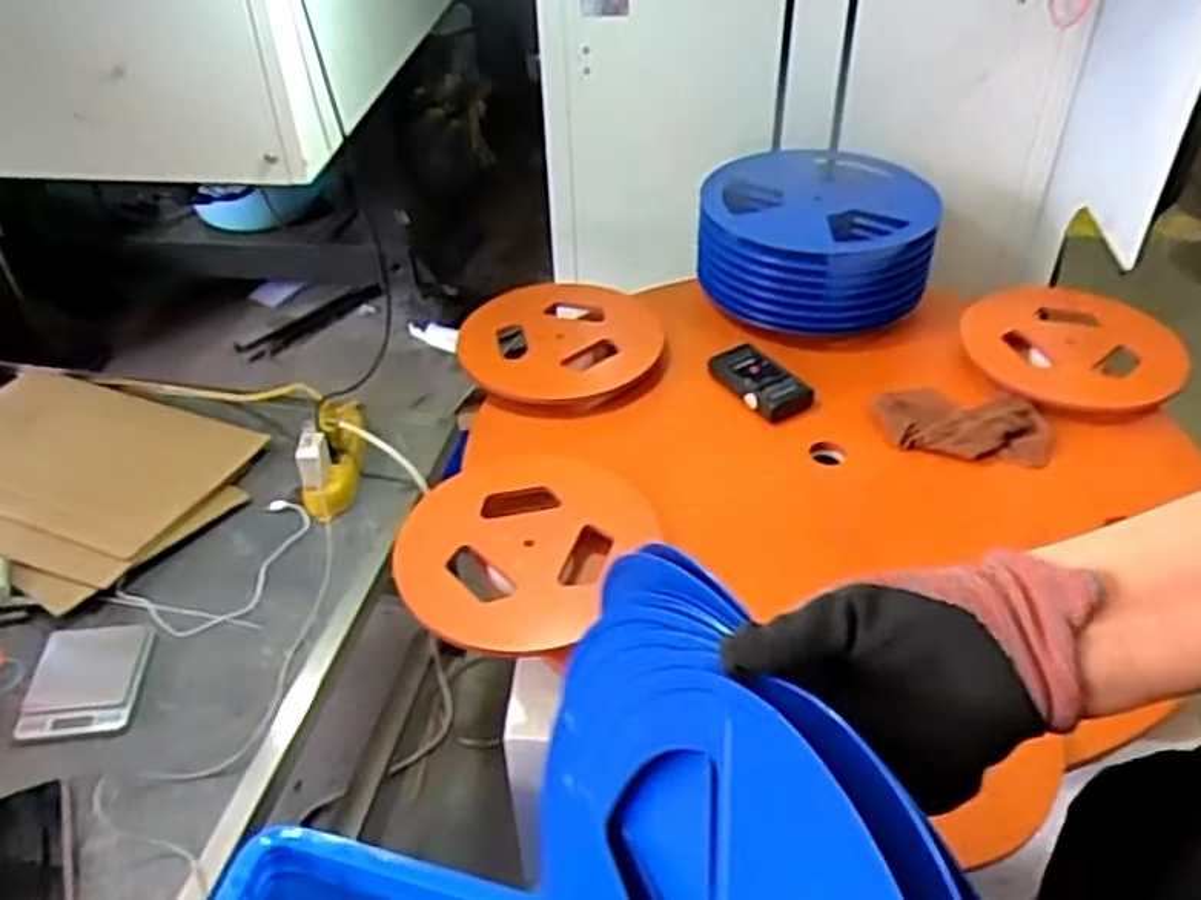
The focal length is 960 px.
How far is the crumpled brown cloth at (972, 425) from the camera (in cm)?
116.6
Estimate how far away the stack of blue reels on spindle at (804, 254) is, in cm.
137.1
